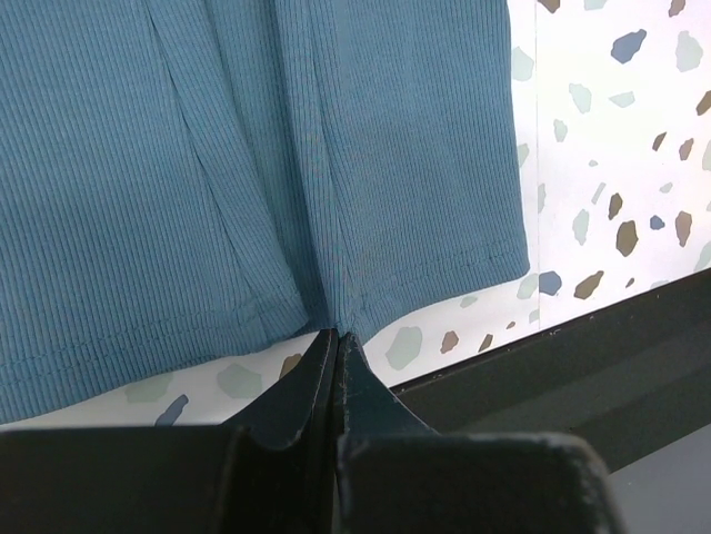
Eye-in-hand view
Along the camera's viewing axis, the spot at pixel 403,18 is 15.0 centimeters out.
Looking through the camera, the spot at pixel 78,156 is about 12.6 centimeters away.
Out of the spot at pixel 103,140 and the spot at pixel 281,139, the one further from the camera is the spot at pixel 281,139.
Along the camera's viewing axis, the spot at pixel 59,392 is 13.7 centimeters out.
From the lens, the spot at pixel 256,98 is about 14.3 centimeters away.
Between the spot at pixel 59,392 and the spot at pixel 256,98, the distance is 11.4 centimeters.
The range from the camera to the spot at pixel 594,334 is 22.6 centimeters.
